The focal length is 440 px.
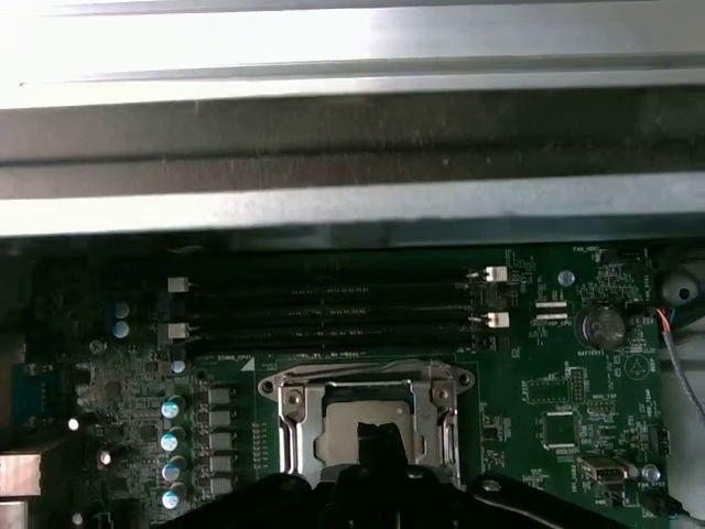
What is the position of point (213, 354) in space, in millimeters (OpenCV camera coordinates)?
(-67, 40, 207)

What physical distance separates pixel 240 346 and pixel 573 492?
0.174m

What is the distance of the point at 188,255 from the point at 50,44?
0.150 m

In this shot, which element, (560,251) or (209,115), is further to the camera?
(560,251)

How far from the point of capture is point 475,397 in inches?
8.22

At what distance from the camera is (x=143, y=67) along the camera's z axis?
0.779ft

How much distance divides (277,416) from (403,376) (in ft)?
0.207

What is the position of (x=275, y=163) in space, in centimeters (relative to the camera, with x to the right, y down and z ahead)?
(-1.1, -1.5, 6.3)

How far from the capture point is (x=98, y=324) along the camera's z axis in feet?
0.687

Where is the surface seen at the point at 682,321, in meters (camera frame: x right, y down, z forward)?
(0.170, 0.027, 0.223)

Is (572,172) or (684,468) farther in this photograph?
(684,468)

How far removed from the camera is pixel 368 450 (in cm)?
12.5

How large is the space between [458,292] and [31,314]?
0.200 meters

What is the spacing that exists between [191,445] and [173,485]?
1.9 cm

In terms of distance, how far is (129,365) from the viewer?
209mm

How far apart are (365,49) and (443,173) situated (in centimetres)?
20.6

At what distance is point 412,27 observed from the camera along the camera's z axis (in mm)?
240

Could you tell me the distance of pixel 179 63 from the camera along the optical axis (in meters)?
0.238

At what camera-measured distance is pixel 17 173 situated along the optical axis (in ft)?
0.204

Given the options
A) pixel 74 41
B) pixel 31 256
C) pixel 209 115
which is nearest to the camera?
pixel 209 115

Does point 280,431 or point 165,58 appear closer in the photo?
point 280,431

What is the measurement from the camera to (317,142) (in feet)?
0.204

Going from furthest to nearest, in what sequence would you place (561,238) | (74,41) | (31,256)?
1. (74,41)
2. (561,238)
3. (31,256)
